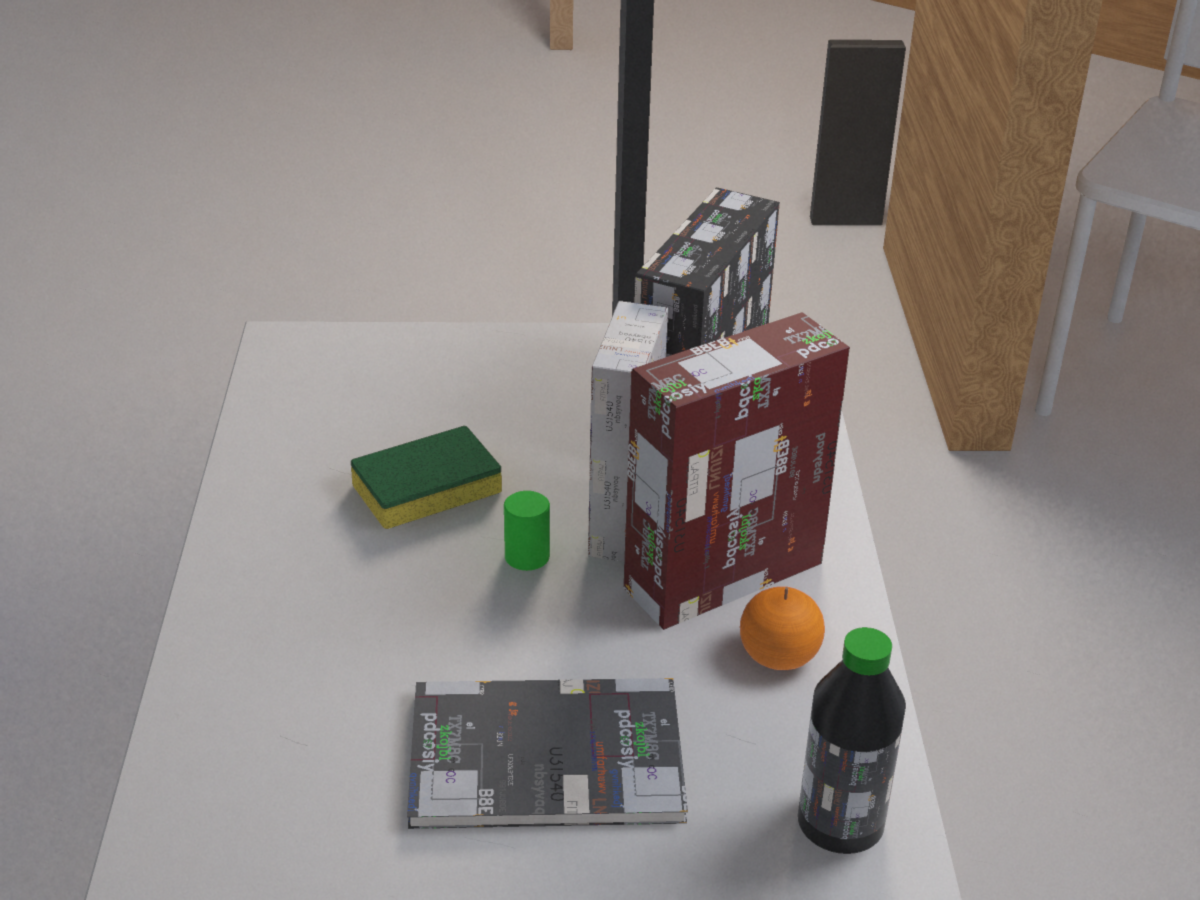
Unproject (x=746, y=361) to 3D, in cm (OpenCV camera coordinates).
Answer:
(10.6, -6.4, 121.6)

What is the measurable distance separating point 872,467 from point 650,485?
1.660 m

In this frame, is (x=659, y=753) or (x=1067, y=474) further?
(x=1067, y=474)

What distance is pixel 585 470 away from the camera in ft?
4.775

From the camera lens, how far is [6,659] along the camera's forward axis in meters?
2.423

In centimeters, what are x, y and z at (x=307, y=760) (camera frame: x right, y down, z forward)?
(-20.5, 21.8, 117.5)

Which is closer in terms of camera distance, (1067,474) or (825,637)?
(825,637)

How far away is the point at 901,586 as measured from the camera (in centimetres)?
259.2

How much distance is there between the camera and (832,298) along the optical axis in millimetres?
3287

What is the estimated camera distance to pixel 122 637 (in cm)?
246.5

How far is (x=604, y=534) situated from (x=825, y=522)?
176 mm

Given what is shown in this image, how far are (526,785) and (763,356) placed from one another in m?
0.351

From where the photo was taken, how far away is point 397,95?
4.011 metres

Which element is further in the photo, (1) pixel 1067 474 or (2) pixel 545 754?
(1) pixel 1067 474

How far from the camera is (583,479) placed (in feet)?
4.741

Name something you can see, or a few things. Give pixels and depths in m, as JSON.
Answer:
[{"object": "bottle", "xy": [852, 747], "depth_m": 1.058}, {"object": "book", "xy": [546, 754], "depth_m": 1.168}]

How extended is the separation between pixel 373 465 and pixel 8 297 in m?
2.078

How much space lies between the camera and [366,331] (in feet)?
5.350
